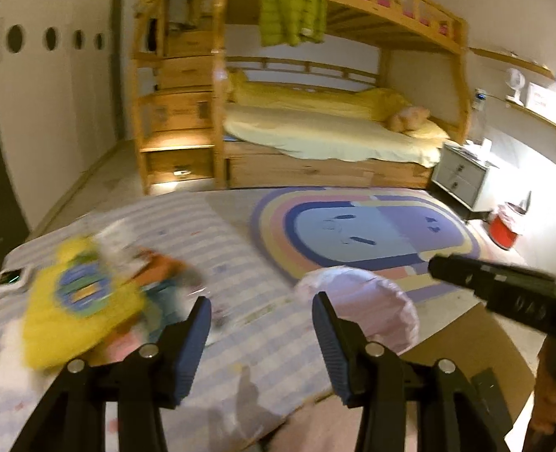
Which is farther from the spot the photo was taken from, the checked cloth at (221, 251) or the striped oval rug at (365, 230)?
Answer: striped oval rug
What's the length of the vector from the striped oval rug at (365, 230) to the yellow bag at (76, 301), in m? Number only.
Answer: 1.21
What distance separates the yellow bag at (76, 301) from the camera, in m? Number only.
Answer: 0.17
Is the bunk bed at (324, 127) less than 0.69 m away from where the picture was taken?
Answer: Nope
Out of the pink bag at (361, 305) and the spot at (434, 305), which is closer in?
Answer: pink bag at (361, 305)
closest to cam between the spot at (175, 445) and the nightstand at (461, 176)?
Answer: spot at (175, 445)
